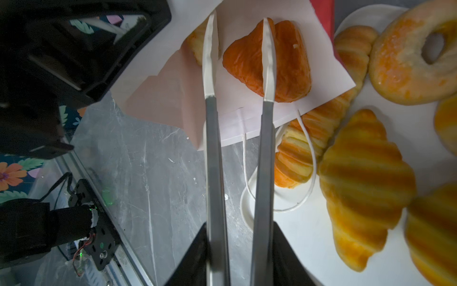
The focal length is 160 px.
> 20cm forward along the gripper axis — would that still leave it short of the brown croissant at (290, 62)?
no
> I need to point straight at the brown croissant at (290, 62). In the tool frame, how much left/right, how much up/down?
right: 5.2cm, then up: 7.9cm
